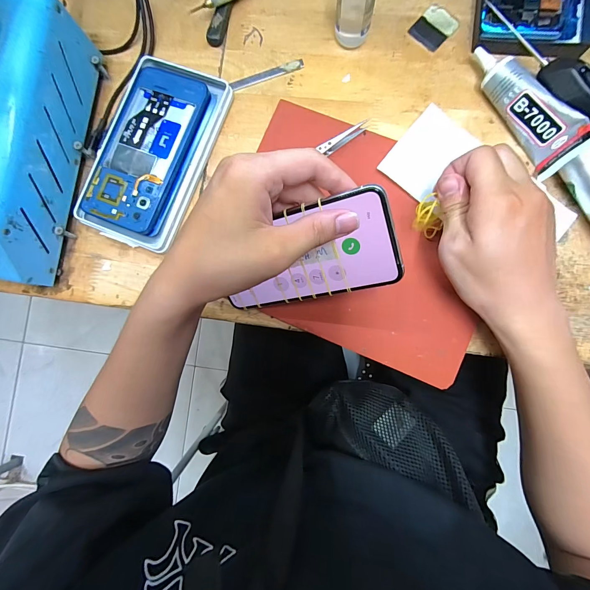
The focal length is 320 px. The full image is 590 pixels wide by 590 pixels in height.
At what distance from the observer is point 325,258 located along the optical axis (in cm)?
24.2

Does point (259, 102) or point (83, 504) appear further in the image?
point (259, 102)

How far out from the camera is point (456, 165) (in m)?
0.247

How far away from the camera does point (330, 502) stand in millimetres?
304

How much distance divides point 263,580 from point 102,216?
1.082 feet

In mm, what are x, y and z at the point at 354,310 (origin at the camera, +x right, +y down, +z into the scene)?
(55, 14, 290)

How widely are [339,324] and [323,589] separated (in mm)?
189

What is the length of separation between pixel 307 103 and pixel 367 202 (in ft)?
0.562

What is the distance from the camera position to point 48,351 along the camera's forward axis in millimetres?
1134

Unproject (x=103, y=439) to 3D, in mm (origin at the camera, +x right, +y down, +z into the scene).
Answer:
(-161, 122, 268)

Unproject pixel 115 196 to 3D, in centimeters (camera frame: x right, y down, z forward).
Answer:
(-17.4, -9.6, 30.9)

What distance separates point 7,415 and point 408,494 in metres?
1.371

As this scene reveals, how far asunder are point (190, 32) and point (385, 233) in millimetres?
312

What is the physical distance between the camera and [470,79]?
30.9 centimetres

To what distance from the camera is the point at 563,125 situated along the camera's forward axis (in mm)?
272

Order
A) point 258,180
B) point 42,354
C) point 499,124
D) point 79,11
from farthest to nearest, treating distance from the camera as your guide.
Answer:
point 42,354
point 79,11
point 499,124
point 258,180

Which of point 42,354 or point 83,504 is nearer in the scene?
point 83,504

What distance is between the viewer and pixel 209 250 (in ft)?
0.607

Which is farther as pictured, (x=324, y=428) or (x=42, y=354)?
(x=42, y=354)

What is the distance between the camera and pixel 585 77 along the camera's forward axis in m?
0.266

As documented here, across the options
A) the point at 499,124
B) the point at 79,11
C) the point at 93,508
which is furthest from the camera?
the point at 79,11

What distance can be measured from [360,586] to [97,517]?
19.5 cm

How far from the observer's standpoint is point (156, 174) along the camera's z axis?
0.308m
